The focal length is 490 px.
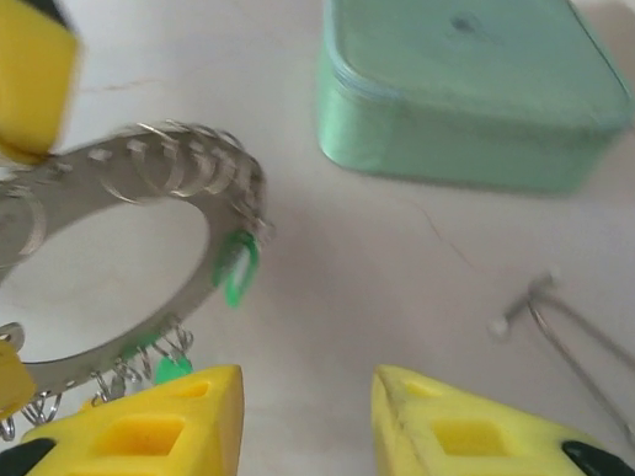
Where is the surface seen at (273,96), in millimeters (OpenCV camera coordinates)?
(-43, -138, 464)

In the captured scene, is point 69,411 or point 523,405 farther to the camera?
point 523,405

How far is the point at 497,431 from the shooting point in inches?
2.83

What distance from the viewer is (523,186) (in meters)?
0.42

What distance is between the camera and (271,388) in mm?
298

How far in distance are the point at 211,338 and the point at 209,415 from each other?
0.25 m

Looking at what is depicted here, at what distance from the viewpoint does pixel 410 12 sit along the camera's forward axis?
1.391ft

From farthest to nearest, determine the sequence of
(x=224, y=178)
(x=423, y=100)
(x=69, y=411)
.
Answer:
1. (x=423, y=100)
2. (x=69, y=411)
3. (x=224, y=178)

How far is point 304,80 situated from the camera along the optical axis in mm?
486

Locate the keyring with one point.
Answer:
(96, 186)

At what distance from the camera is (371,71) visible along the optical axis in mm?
358

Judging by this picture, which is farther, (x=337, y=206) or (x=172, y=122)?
(x=172, y=122)

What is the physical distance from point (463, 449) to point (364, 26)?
15.09 inches

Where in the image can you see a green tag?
(235,268)

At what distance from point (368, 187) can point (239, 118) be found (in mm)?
135

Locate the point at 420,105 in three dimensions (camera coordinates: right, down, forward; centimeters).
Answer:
(7.6, -9.9, 35.9)

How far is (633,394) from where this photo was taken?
0.34 meters

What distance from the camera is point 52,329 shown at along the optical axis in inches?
11.63

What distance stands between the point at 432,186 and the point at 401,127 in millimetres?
74
